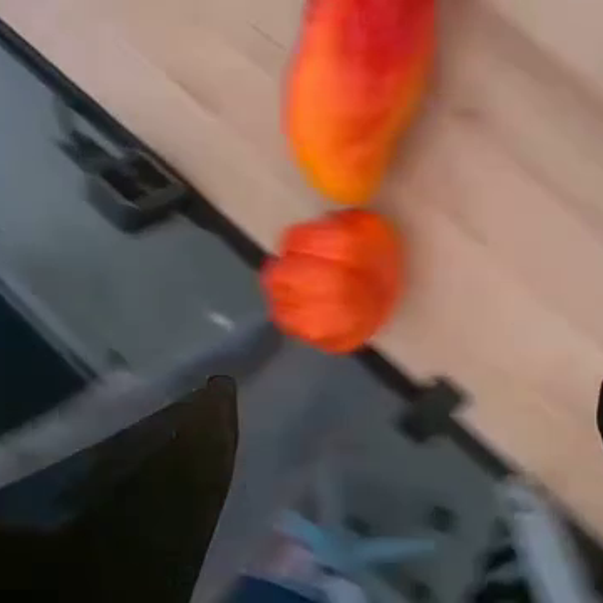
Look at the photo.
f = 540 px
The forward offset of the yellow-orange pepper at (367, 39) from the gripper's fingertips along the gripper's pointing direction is 6 inches.
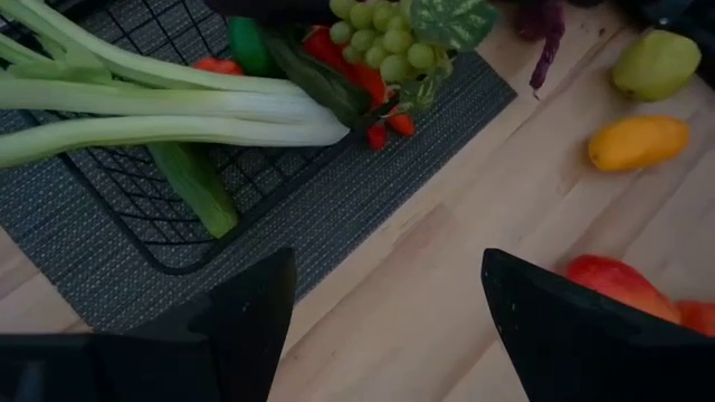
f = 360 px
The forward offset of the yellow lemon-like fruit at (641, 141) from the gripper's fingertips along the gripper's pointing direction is 11 inches.
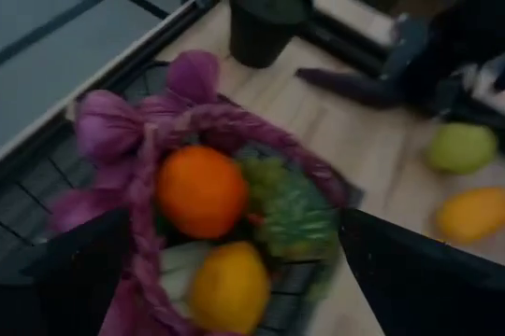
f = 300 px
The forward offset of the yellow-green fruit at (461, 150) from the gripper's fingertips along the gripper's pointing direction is 12 inches.
